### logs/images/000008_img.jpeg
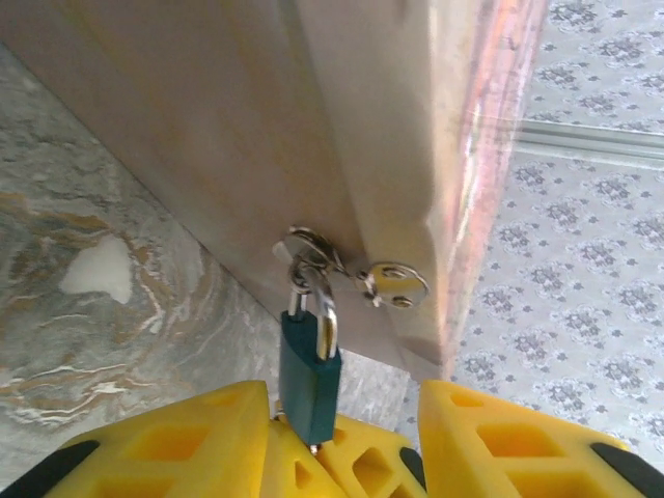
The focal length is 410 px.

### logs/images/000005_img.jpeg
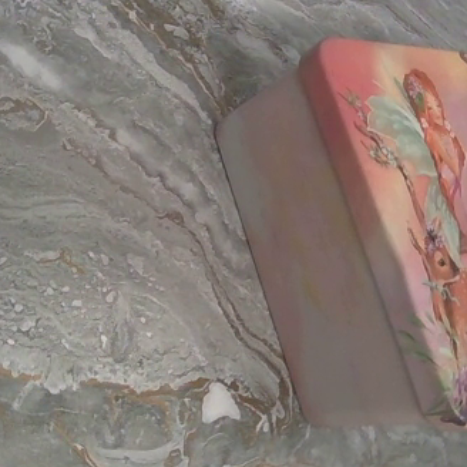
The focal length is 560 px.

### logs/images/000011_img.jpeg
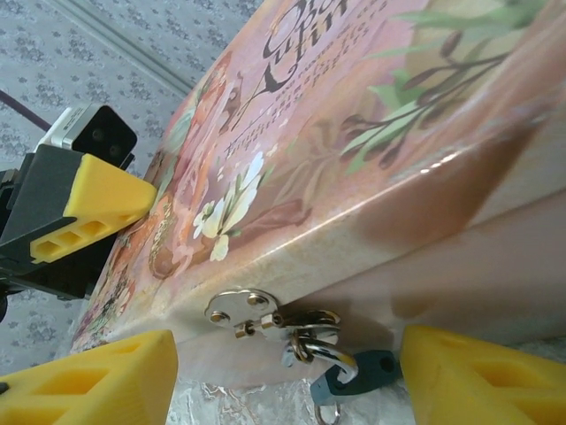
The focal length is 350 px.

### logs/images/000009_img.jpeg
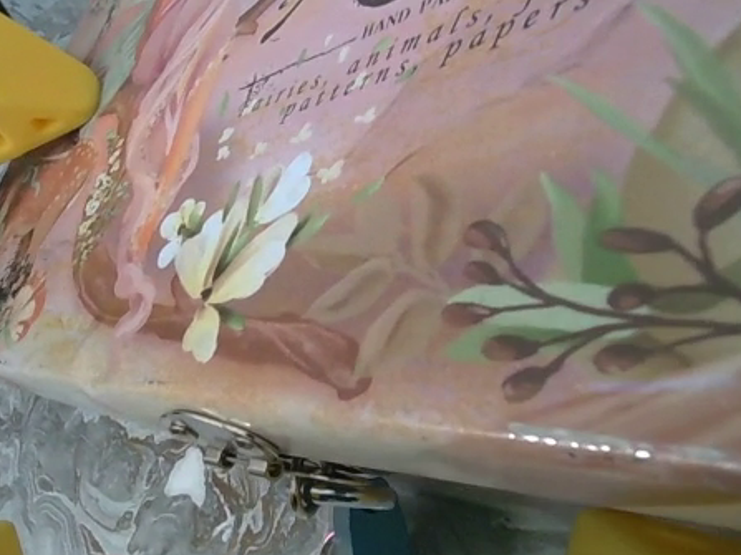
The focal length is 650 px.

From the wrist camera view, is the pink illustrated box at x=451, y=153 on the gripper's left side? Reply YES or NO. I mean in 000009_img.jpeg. NO.
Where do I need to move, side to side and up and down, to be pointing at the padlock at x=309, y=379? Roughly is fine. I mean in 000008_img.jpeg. 7 mm left and 8 mm up, roughly.
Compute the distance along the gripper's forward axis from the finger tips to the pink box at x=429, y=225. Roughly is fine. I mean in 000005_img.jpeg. Approx. 155 mm.
